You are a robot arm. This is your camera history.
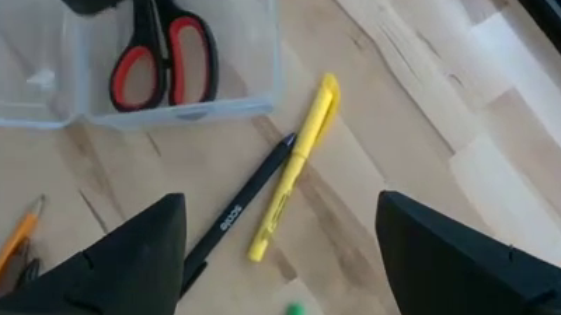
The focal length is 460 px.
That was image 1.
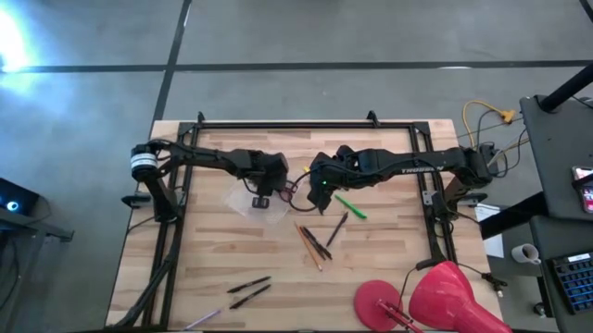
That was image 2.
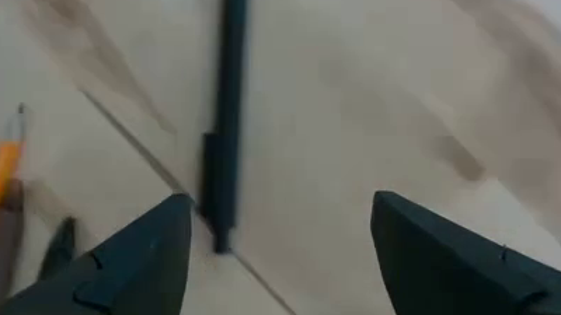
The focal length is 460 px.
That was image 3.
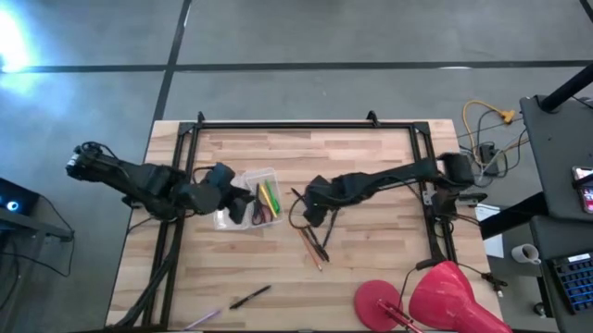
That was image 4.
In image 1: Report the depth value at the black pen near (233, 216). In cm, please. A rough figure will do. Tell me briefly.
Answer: About 30 centimetres from the camera.
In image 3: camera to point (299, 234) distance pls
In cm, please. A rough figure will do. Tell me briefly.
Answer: Roughly 17 centimetres.
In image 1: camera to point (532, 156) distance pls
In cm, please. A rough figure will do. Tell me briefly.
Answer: Maybe 35 centimetres.
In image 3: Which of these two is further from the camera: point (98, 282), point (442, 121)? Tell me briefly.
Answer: Point (442, 121) sits farther back.
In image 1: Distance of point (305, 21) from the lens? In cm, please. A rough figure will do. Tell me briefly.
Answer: Maybe 34 centimetres.
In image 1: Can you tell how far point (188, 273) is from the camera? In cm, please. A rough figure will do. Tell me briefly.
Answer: Maybe 29 centimetres.
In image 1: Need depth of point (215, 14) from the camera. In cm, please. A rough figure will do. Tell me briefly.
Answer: Around 32 centimetres.
